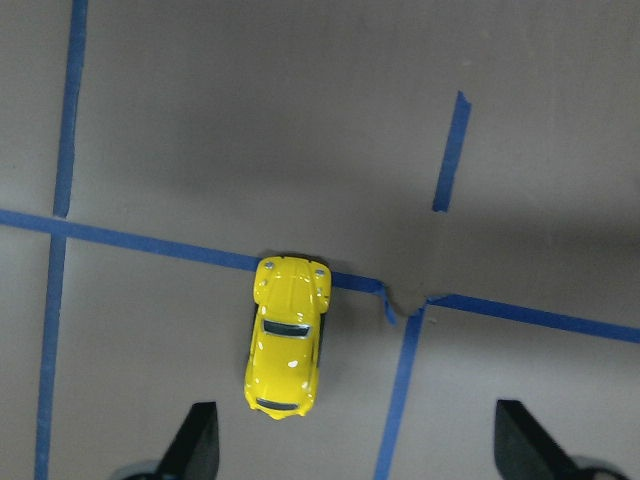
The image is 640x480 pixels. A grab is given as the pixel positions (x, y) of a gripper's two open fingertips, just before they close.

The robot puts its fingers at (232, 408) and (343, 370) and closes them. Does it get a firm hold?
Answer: Yes

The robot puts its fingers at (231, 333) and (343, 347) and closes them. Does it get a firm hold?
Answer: Yes

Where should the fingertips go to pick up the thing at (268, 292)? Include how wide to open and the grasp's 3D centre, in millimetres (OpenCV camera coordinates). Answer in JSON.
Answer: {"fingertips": [[238, 330], [336, 342]], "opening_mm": 65, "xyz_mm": [-24, 64, 304]}

